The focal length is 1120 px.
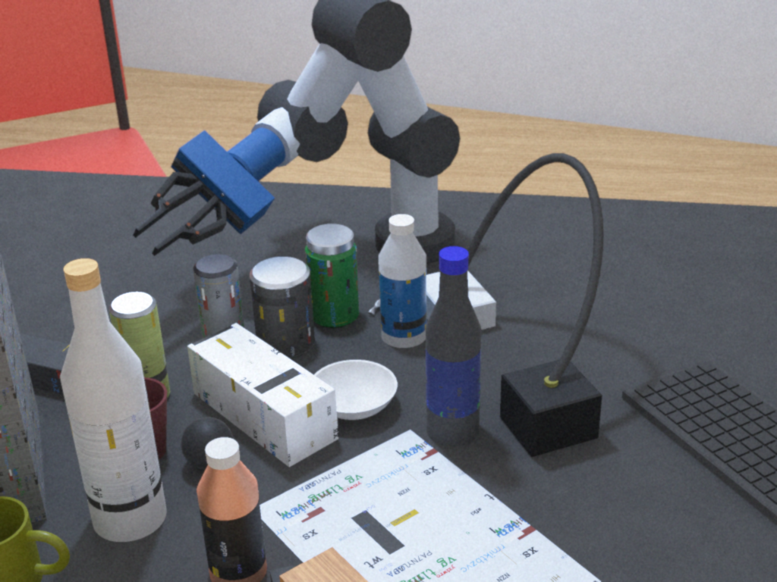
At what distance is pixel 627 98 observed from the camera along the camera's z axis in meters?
3.955

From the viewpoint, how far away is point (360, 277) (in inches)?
61.66

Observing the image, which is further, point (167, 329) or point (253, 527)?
point (167, 329)

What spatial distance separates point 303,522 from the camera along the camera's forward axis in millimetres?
1150

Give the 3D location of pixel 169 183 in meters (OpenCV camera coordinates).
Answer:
(-0.274, -0.134, 1.400)

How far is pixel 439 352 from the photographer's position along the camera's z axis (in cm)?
118.6

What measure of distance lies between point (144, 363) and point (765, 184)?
9.141 ft

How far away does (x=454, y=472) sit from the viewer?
1.210m

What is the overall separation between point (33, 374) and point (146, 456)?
1.048 ft

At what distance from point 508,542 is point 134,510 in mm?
374

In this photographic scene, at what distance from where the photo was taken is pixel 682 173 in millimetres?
3685

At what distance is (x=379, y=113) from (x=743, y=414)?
0.601m

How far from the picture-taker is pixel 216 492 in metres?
1.015

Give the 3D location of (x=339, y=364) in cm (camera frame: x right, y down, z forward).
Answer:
(-5.9, 8.8, 133.9)

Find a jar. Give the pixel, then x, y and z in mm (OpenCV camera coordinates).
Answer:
(332, 275), at (-70, -20, 1410)

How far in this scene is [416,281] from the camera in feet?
4.496

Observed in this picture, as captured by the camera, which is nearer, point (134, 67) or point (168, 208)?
point (168, 208)

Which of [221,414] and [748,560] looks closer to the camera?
[748,560]
